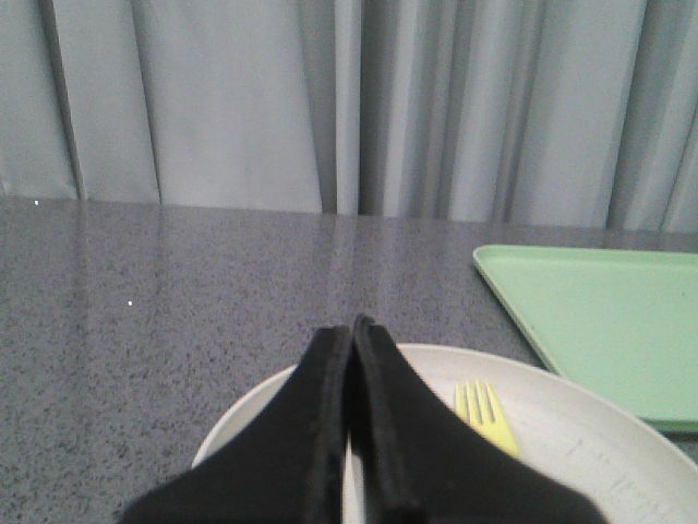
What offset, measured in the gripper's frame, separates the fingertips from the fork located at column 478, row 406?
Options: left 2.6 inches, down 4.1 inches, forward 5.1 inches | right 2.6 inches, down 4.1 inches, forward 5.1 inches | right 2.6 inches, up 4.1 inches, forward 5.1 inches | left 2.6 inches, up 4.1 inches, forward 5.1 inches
right 2.6 inches, down 4.1 inches, forward 5.1 inches
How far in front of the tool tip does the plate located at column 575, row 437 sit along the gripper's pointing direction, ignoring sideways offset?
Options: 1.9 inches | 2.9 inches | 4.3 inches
4.3 inches
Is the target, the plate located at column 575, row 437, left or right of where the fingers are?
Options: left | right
right
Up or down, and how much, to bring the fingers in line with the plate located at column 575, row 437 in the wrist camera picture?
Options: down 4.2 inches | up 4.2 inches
down 4.2 inches
